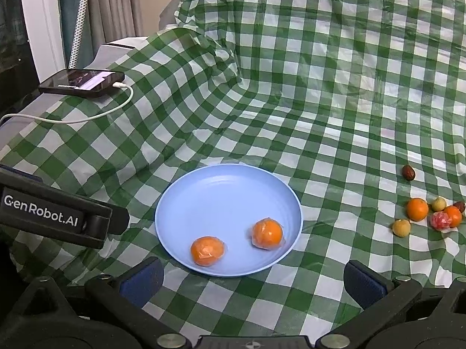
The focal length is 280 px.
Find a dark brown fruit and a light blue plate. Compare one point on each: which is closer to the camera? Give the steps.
Dark brown fruit: at (408, 172), depth ≈ 46.0 cm
Light blue plate: at (218, 200), depth ≈ 41.6 cm
Compare the depths: 41.6 < 46.0
Closer to the camera: light blue plate
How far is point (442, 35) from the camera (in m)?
0.46
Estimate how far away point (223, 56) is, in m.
0.58
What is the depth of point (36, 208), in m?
0.08
